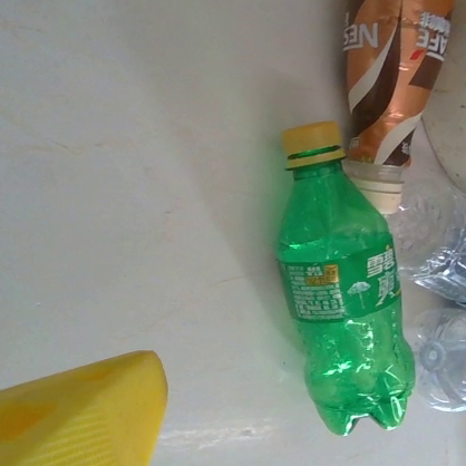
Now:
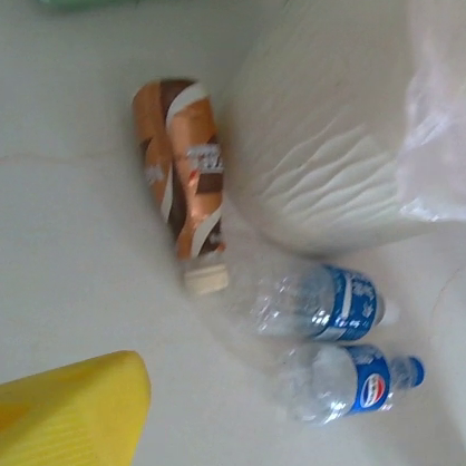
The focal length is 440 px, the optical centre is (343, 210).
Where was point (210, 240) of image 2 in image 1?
[401, 149]
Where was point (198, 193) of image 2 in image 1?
[411, 83]
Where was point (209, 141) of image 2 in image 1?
[447, 14]
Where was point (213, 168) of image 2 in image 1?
[440, 55]
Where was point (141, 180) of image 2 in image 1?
[330, 38]
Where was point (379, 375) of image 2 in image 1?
out of view
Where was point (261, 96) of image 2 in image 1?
out of view
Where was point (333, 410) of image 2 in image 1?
out of view
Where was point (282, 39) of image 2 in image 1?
out of view
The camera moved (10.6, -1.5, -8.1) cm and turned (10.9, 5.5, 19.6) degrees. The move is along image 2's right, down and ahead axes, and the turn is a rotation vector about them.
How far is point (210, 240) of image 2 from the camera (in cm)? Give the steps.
In image 1: (401, 149)
Lens distortion: small
Without the rotation = (401, 149) rotated by (-10.9, -5.5, -19.6) degrees = (349, 223)
Parallax in x = 349 - 210 = 139 px
Pixels from centre = 349 - 343 = 6 px
Depth = (focal length * move right - pixels from centre * move ahead) / parallax = (440 * 10.6 - 6 * (-8.1)) / 139 = (4664 - (-48.6)) / 139 = 4712.6 / 139 = 33.9 cm
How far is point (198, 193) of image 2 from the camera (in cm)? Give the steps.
In image 1: (411, 83)
Lens distortion: small
Without the rotation = (411, 83) rotated by (-10.9, -5.5, -19.6) degrees = (337, 161)
Parallax in x = 337 - 198 = 139 px
Pixels from centre = 337 - 343 = -6 px
Depth = (focal length * move right - pixels from centre * move ahead) / parallax = (440 * 10.6 - (-6) * (-8.1)) / 139 = (4664 - 48.6) / 139 = 4615.4 / 139 = 33.2 cm
